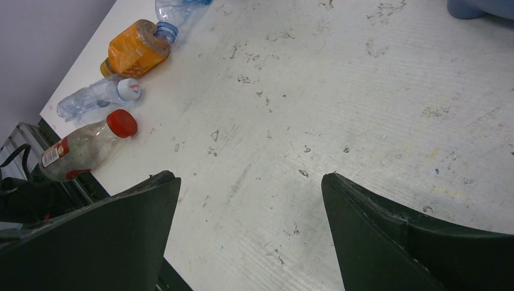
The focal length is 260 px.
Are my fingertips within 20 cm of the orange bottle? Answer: No
